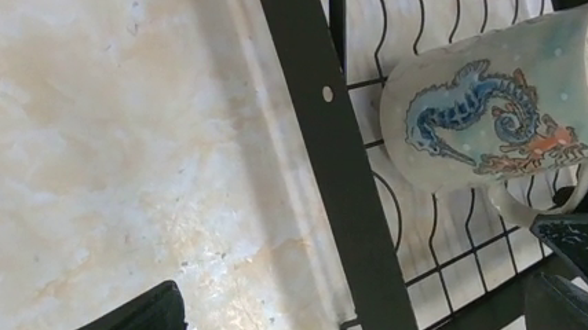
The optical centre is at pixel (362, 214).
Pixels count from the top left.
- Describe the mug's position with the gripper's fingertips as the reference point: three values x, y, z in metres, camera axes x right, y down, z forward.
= 0.082, -0.075, 0.138
